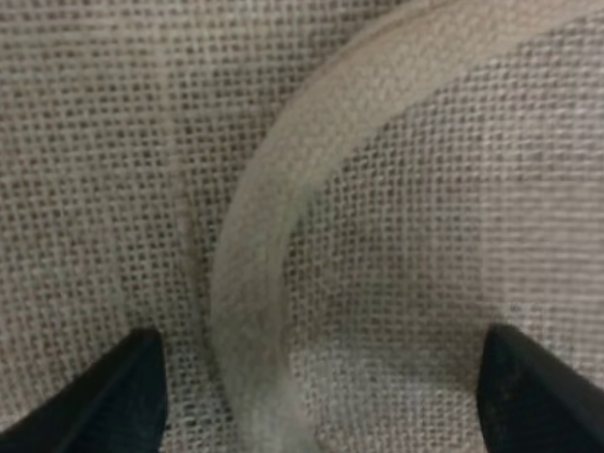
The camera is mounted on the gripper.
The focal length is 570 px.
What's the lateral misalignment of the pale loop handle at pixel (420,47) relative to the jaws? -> Right by 1.8cm
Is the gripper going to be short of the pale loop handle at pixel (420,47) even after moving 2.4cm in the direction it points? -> No
